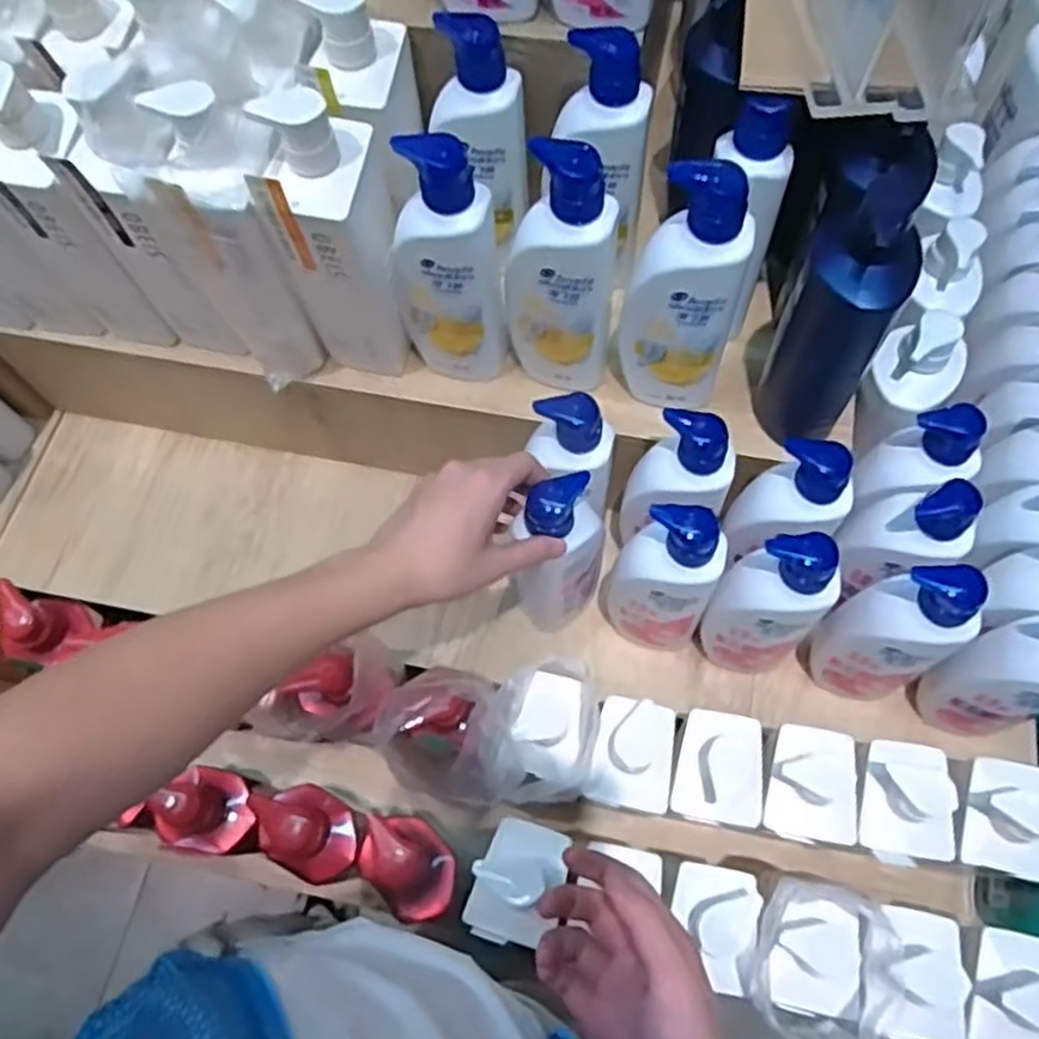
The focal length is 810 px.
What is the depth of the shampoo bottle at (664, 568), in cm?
64.9
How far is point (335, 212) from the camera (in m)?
0.579
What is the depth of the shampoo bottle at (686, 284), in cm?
58.6
